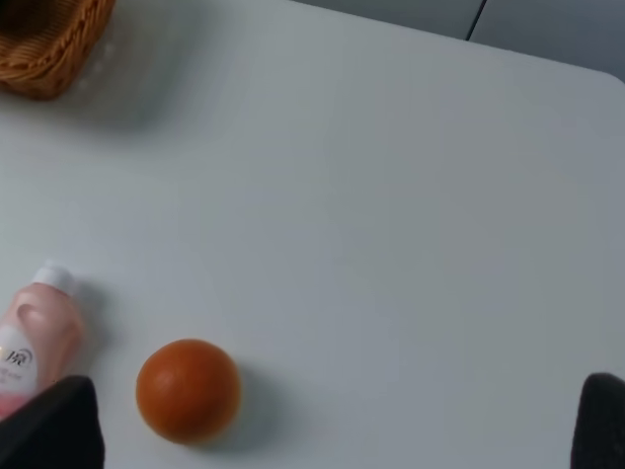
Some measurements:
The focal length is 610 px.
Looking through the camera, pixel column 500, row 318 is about 48.5cm away.
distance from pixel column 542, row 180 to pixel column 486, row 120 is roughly 7.9cm
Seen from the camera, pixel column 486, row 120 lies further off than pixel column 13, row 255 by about 13.0cm.
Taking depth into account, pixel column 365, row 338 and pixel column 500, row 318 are 11.3cm apart.
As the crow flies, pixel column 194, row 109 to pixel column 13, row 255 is 19.4cm.
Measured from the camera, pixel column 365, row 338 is 46.1cm away.
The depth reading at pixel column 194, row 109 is 54.6cm.
